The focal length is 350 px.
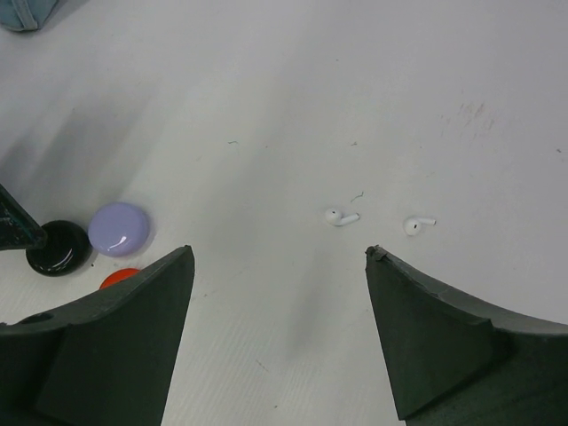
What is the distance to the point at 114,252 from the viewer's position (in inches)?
11.54

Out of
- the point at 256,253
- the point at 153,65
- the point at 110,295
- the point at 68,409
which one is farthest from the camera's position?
the point at 153,65

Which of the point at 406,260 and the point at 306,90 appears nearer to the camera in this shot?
the point at 406,260

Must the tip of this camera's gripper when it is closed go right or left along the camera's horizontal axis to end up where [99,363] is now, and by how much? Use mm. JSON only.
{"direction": "left", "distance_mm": 37}

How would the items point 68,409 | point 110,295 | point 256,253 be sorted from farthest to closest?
point 256,253 → point 110,295 → point 68,409

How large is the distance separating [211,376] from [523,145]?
39.1cm

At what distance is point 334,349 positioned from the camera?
0.30 meters

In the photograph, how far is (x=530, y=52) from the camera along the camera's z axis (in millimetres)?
414

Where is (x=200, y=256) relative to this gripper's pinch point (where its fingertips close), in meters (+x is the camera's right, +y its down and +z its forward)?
(-0.074, 0.022, 0.164)

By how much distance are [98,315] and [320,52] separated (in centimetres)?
38.7

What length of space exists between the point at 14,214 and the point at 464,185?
39.4 centimetres

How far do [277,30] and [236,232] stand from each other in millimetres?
245

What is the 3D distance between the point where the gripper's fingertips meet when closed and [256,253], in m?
0.17

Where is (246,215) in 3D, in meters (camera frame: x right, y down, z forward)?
(-0.035, 0.001, 0.328)

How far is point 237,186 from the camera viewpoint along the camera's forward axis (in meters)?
0.34

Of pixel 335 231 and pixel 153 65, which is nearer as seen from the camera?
pixel 335 231

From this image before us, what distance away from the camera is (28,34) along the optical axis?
0.37 metres

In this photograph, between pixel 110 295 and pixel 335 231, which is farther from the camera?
pixel 335 231

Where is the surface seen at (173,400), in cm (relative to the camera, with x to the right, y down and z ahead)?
(-8.9, 15.0, 27.7)

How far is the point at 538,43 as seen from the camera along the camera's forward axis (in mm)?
418

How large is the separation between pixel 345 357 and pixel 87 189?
28.1cm

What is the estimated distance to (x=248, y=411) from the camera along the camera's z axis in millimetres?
278

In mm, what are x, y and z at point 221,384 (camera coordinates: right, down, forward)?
(-51, 140, 283)

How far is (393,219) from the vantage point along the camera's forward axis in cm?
33.6

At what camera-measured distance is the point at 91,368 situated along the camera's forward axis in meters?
0.07

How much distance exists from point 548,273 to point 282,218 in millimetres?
261

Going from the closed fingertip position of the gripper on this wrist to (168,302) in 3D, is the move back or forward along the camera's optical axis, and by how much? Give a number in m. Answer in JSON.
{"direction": "back", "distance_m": 0.034}
